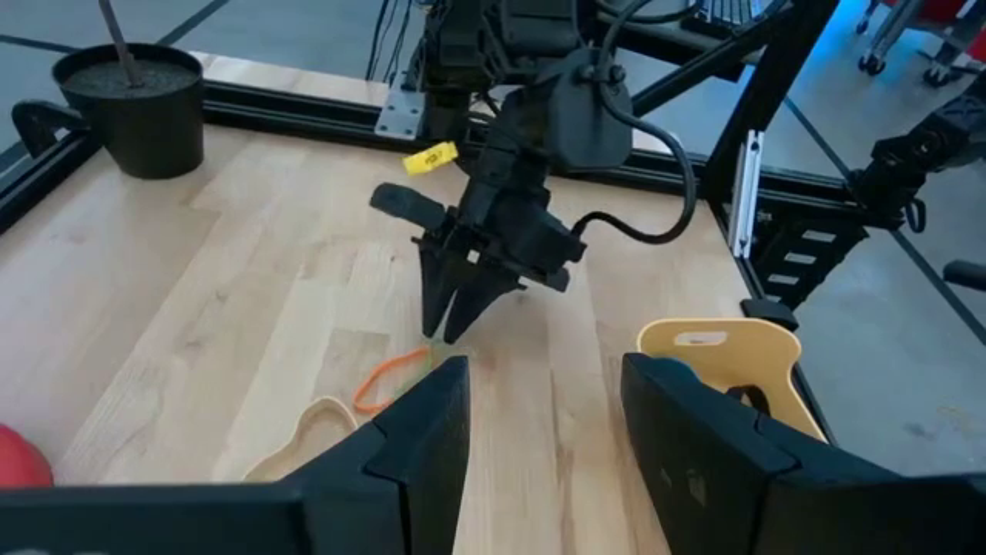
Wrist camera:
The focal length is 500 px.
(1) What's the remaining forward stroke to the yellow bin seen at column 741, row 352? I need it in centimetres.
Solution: 26.7 centimetres
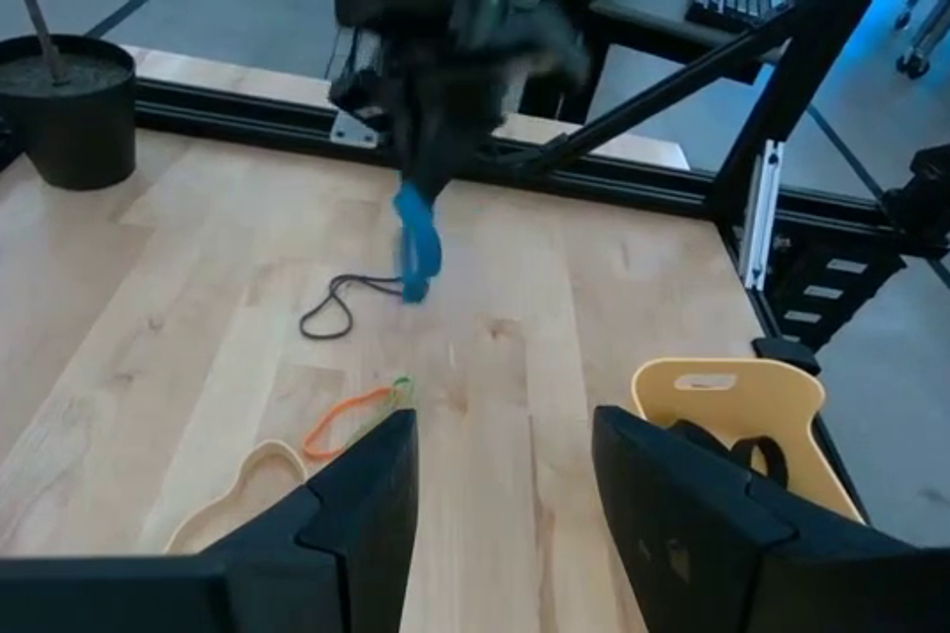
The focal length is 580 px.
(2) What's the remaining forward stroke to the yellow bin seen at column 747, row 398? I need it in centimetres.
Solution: 26.4 centimetres
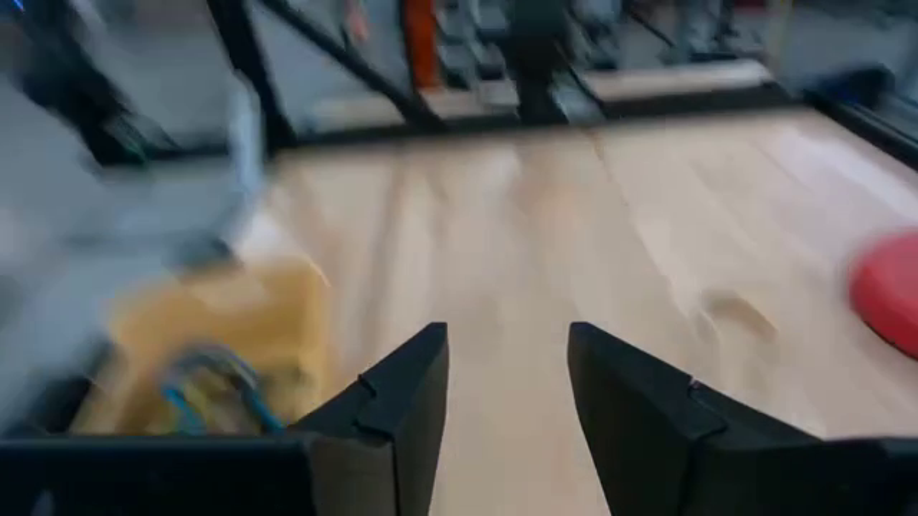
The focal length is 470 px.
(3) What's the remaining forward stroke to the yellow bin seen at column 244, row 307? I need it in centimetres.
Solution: 20.2 centimetres
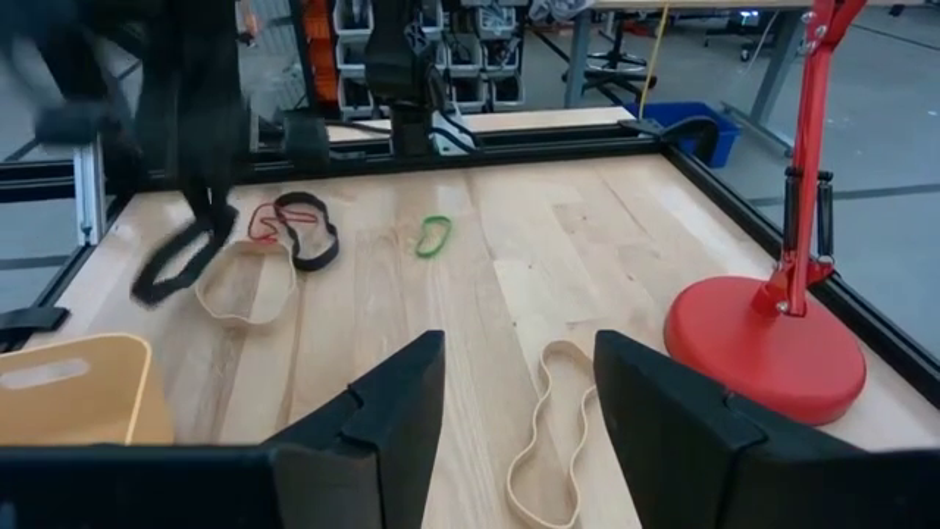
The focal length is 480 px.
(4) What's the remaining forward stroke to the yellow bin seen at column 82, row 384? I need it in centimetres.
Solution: 16.9 centimetres
